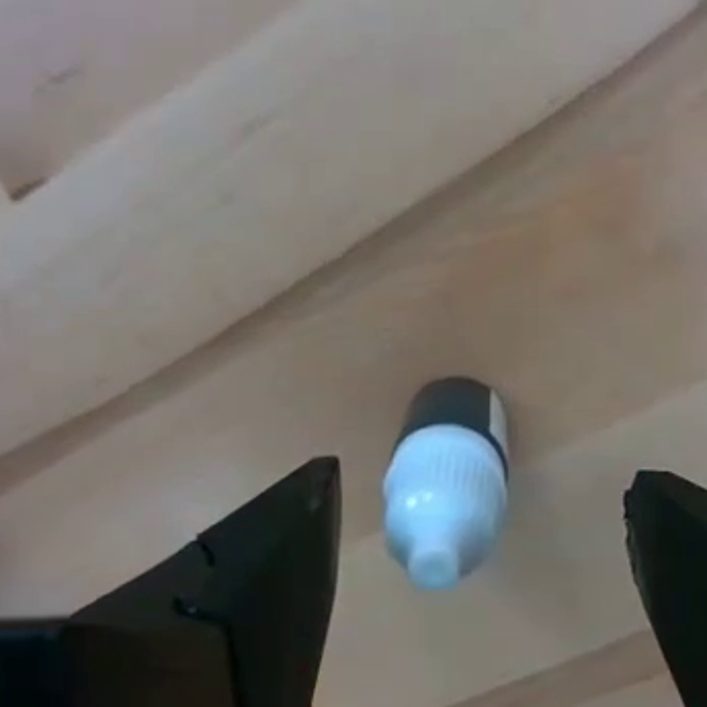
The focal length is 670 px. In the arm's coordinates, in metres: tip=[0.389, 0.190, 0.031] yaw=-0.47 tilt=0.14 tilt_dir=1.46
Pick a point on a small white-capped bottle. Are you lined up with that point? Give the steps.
Small white-capped bottle: at (445, 476)
Where the gripper would land: (491, 491)
Gap right in the picture ≈ -0.008 m
Gap up in the picture ≈ 0.004 m
Picture right, in the arm's axes = (cos(yaw), sin(yaw)) = (cos(-0.47), sin(-0.47)) = (0.892, -0.453)
Picture up, in the arm's axes = (-sin(yaw), cos(yaw)) = (0.453, 0.892)
Move = gap right × picture right + gap up × picture up = -0.008 × (0.892, -0.453) + 0.004 × (0.453, 0.892) = (-0.005, 0.007) m
Goal = tip + move = (0.389, 0.190) + (-0.005, 0.007) = (0.384, 0.197) m
Length of the move = √((-0.005)² + 0.007²) = 0.009 m
Lined up (within 0.02 m)? 0.009 < 0.02, so yes
